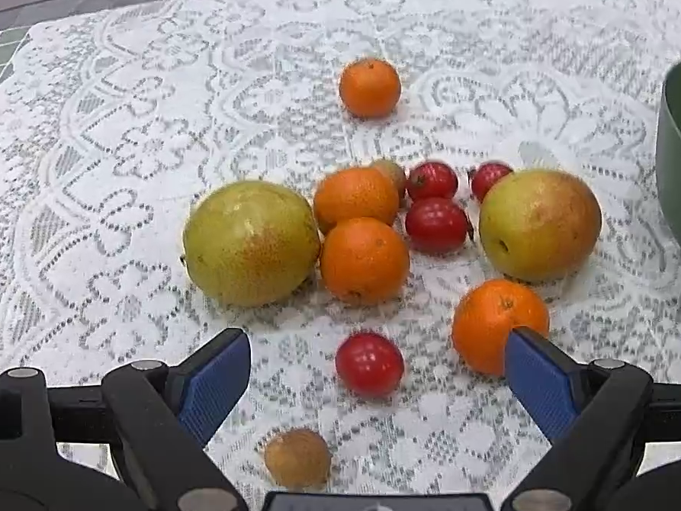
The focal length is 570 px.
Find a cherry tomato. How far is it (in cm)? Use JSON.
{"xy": [371, 363], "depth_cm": 24.8}
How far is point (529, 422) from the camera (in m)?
0.248
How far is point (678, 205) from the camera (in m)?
0.275
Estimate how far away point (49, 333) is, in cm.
27.4
